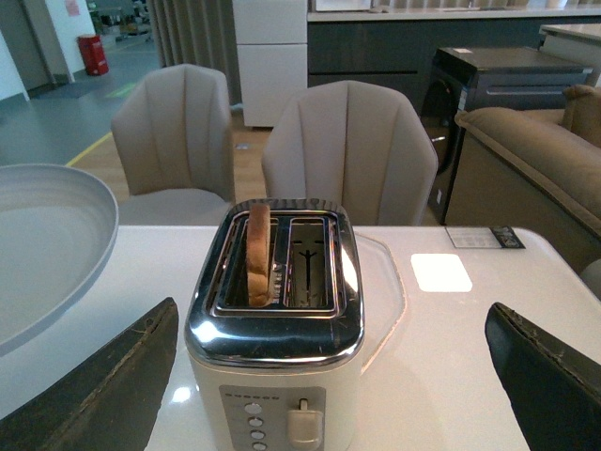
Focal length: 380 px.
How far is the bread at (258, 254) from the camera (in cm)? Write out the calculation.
Real size ≈ 2.1 cm
Endpoints: (246, 254), (269, 254)
Size in pixels = 269 - 246 = 23 px
Depth = focal length · real size / size in pixels = 380 · 2.1 / 23 = 34.7 cm
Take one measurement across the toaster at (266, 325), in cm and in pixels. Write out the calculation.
Real size ≈ 14.2 cm
Endpoints: (185, 325), (364, 325)
Size in pixels = 364 - 185 = 179 px
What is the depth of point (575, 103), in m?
1.484
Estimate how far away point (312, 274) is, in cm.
47.1
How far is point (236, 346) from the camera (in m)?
0.278
